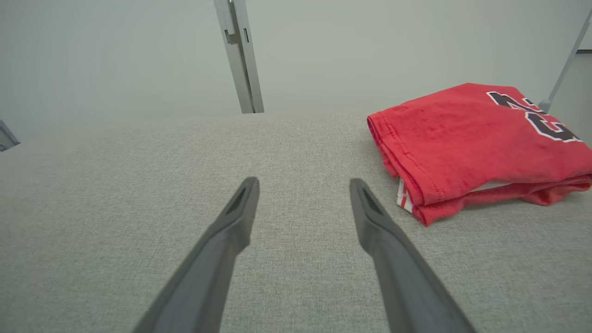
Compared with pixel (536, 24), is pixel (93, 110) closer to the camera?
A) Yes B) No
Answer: B
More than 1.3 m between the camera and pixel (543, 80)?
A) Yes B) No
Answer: B
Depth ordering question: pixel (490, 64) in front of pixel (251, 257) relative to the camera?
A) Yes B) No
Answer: B
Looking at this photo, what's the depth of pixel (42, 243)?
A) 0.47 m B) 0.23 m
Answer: B
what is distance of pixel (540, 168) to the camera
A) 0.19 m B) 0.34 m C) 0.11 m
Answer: A
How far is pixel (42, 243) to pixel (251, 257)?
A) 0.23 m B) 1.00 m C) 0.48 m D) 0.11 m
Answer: A
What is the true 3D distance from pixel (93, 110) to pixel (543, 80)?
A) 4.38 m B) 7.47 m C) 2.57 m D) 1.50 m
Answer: D
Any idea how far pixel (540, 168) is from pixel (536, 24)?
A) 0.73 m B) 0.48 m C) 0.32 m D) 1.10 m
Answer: A
